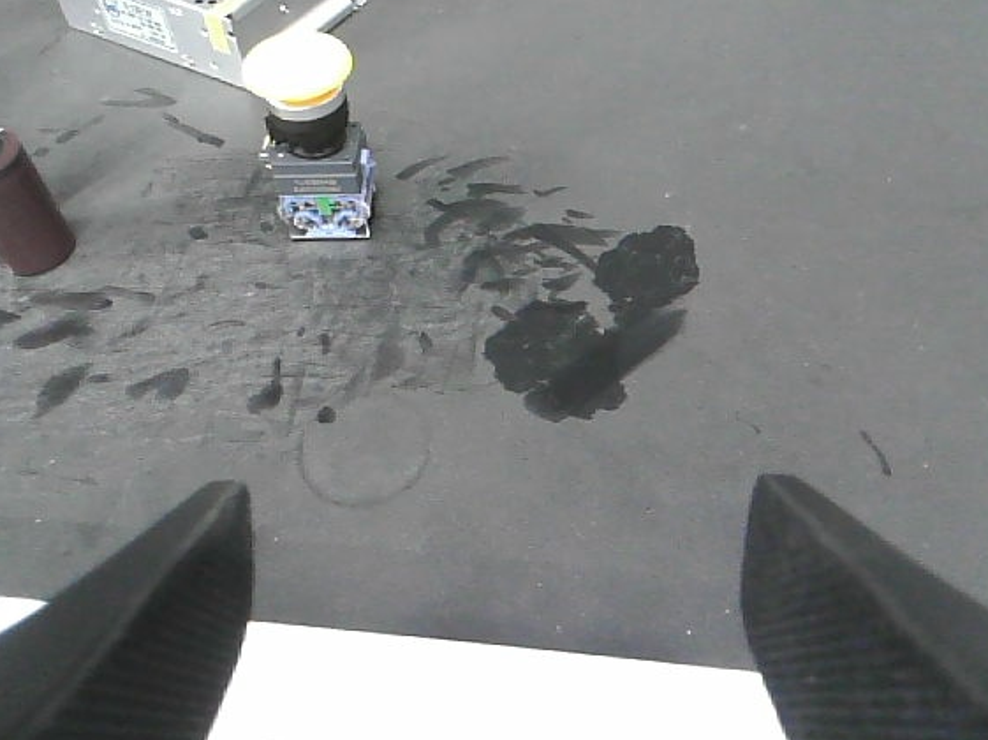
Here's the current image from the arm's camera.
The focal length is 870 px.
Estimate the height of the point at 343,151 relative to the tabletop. It's 39 mm up.
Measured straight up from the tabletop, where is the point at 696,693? Its height is 23 mm.
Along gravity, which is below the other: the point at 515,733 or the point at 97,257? The point at 97,257 is lower.
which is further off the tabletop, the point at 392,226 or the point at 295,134 The point at 295,134 is higher.
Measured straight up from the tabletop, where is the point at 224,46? Its height is 23 mm.
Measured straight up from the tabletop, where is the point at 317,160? It's 39 mm up.
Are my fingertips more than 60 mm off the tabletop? Yes.
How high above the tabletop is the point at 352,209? It's 15 mm up.
